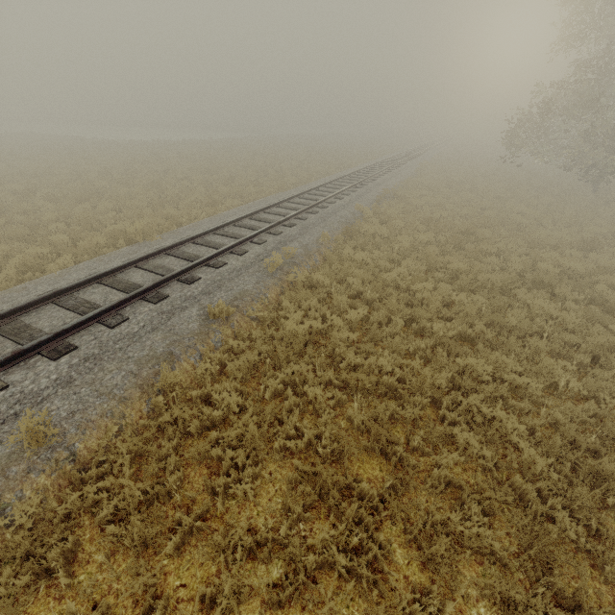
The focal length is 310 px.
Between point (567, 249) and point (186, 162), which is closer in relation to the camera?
point (567, 249)

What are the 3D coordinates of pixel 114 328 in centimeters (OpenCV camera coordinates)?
(-393, 42, 627)

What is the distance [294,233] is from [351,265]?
8.75 feet

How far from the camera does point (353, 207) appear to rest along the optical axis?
15.6 meters

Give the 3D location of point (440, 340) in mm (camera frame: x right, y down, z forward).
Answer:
(3069, 764, 7090)

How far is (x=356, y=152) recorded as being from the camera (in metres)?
35.0

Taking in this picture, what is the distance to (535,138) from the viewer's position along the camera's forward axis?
2241cm

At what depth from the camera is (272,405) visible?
5352 mm

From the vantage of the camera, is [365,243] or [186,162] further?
[186,162]

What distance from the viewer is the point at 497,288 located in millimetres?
9180

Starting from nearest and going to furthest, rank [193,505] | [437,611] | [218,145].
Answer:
[437,611], [193,505], [218,145]

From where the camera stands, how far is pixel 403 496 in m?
4.42

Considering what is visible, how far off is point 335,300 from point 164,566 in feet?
19.5

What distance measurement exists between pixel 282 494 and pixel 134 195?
17.0m

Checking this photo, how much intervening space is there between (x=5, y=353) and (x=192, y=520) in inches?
186

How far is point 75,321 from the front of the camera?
6.01 metres

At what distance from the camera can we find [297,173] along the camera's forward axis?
24.5 m

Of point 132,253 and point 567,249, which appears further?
point 567,249

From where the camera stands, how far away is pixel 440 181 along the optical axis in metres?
23.4

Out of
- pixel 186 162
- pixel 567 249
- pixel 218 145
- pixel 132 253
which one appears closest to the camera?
pixel 132 253

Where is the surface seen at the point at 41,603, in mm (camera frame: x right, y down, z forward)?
(-2876, 3209, 3328)

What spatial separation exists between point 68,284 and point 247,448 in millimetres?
5865
